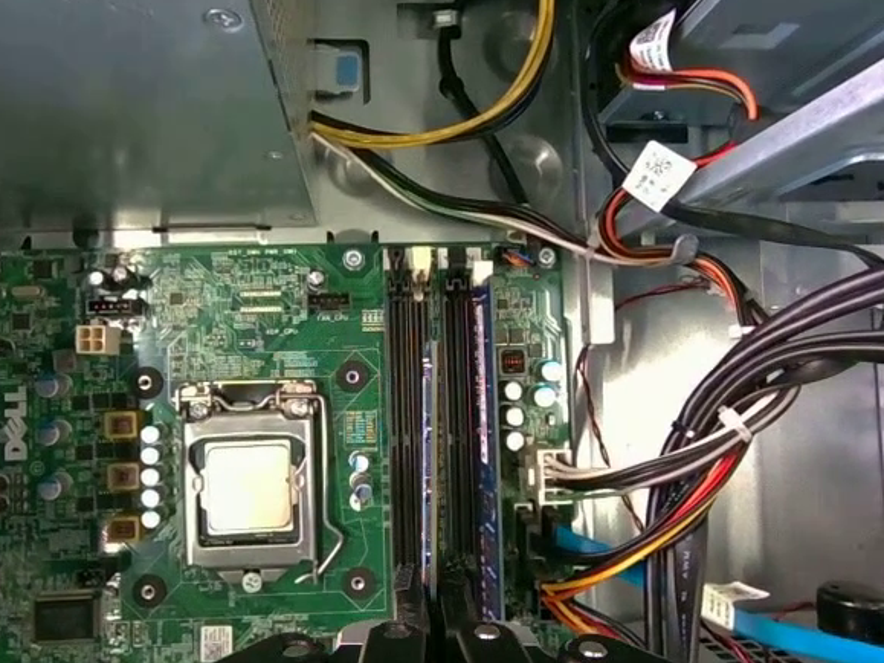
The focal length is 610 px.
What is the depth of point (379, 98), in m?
0.24
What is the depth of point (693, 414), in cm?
18.4
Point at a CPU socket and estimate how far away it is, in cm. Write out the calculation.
Location: (254, 433)
Endpoints: (251, 383), (256, 571)
Size in pixels = √((256 - 251)² + (571 - 383)²) = 188 px
Physical size ≈ 6.7 cm
Distance from the camera = focal length × physical size / size in pixels = 610 × 6.7 / 188 = 21.7 cm
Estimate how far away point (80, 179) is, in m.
0.17
